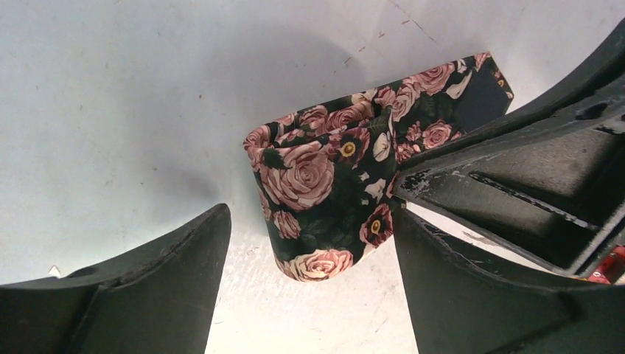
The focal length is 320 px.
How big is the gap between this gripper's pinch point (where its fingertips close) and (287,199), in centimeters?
3.1

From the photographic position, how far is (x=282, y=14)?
0.148m

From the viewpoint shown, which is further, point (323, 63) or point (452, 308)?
point (323, 63)

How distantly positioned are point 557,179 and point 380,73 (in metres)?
0.103

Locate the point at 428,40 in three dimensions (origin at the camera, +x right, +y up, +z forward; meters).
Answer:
(0.070, 0.085, 0.195)

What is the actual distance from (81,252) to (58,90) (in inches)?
2.58

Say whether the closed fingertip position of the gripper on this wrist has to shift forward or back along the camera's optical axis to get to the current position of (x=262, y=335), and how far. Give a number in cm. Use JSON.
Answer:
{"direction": "forward", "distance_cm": 3.9}

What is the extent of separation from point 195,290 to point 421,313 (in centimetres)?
7.8

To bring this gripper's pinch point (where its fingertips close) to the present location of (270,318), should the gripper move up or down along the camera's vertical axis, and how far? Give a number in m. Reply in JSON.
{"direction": "down", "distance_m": 0.066}

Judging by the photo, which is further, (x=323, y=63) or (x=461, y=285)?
(x=323, y=63)

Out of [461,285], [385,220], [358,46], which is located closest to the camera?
[461,285]

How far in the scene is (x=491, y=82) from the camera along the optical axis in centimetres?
22.3

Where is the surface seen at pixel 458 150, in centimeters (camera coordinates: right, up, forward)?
(6.3, 1.2, 14.0)

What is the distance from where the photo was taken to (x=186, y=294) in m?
0.098

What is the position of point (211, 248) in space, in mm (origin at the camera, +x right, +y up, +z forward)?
(-40, -27, 122)

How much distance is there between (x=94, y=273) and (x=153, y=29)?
0.097 meters

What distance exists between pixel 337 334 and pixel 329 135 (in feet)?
0.522

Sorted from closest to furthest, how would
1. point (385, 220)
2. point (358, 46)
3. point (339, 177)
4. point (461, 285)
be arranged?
point (461, 285), point (339, 177), point (385, 220), point (358, 46)

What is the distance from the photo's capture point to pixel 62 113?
4.63 inches

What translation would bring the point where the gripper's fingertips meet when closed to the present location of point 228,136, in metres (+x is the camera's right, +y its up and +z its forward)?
(-0.038, 0.037, 0.000)

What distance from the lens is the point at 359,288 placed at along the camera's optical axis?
21.9 cm

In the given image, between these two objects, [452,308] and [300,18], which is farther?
[300,18]

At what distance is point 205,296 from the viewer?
0.117m

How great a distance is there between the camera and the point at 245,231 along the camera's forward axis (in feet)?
0.544

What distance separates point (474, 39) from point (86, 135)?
231mm

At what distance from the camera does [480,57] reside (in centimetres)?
20.9

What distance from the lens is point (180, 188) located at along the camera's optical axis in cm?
14.5
